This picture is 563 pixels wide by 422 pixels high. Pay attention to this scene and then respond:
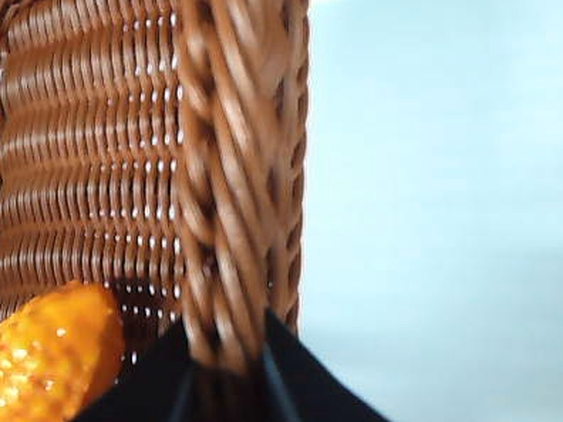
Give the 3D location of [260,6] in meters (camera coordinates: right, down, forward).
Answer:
(-0.003, -0.035, 0.107)

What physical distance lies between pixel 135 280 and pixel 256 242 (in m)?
0.094

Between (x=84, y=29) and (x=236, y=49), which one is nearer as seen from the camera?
(x=236, y=49)

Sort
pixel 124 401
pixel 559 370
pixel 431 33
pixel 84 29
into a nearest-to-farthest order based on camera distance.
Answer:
pixel 124 401 < pixel 84 29 < pixel 559 370 < pixel 431 33

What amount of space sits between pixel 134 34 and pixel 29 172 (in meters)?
0.066

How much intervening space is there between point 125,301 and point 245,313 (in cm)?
9.7

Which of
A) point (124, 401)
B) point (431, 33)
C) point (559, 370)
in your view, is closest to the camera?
point (124, 401)

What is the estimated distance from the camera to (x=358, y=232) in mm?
345

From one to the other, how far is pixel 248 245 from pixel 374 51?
0.301m

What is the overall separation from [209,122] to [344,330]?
23.9cm

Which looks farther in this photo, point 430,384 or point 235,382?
point 430,384

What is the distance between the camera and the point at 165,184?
187 mm

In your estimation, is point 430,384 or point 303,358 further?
point 430,384

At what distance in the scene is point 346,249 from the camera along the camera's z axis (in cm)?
34.6

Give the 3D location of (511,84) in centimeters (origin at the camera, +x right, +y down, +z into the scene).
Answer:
(11.4, -6.3, 33.1)

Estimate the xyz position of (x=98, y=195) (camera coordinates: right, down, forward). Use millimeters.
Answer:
(-59, -5, 202)

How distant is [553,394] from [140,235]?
186 millimetres

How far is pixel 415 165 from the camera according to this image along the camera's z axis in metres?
0.342

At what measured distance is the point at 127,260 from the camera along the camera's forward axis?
0.193 meters

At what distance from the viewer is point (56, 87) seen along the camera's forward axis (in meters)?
0.217

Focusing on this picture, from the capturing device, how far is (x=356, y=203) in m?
0.353

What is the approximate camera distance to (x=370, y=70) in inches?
14.94

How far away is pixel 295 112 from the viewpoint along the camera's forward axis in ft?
0.448
